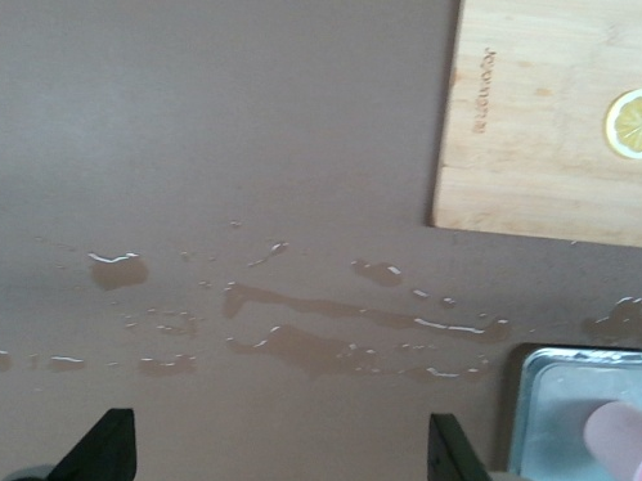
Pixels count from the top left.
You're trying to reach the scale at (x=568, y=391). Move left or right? right
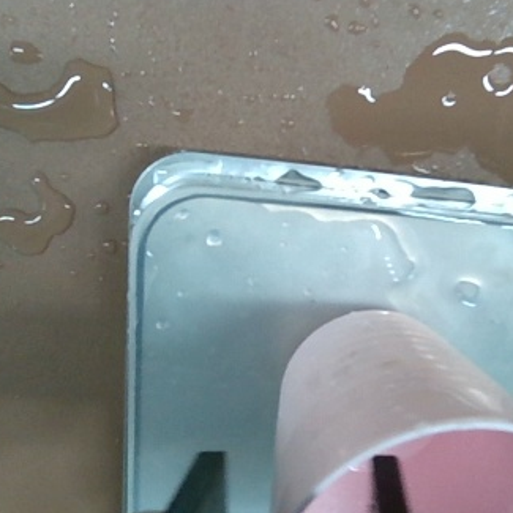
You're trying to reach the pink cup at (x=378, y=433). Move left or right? right
